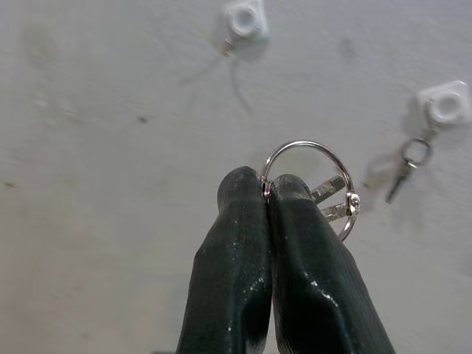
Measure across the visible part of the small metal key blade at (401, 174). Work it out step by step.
Real size ≈ 4.3 cm
Opposite edges: (387, 194), (411, 162)
Apparent size = √((411 - 387)² + (194 - 162)²) = 40 px
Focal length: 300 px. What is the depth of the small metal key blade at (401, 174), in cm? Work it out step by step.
Distance from the camera = focal length × real size / apparent size = 300 × 4.3 / 40 = 32.2 cm
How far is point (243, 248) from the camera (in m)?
0.06
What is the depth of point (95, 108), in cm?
40.1
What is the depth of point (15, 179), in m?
0.46
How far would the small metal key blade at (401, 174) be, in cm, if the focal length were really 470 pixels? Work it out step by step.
Distance from the camera = focal length × real size / apparent size = 470 × 4.3 / 40 = 50.5 cm
